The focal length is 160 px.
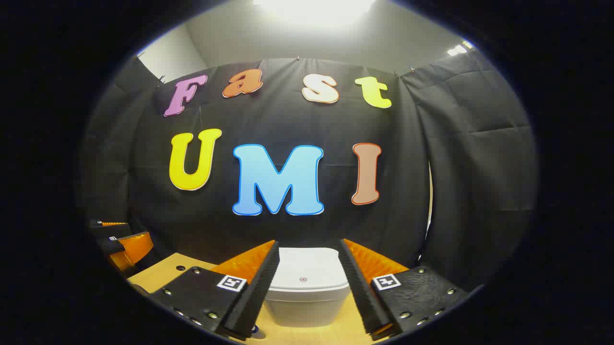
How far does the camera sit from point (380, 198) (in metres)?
0.644

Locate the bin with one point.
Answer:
(307, 287)

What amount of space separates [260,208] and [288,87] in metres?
0.632

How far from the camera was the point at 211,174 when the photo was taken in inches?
21.10

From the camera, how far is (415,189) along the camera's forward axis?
0.602 m

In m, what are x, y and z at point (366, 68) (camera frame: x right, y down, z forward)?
(0.365, -0.779, 0.678)

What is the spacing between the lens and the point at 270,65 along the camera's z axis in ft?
2.047

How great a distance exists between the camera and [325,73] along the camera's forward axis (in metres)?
0.661

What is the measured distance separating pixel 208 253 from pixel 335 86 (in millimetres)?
1140

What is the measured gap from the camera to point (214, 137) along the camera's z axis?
549mm

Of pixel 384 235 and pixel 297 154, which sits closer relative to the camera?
pixel 297 154

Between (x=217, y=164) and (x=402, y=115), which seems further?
(x=402, y=115)

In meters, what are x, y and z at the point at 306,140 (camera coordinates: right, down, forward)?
(-0.008, -0.167, 0.596)

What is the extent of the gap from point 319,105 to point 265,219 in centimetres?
60.0

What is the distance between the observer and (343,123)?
0.629 meters

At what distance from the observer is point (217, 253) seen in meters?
0.540

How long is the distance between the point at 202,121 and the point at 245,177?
0.394m

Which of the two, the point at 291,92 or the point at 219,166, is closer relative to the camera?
the point at 219,166
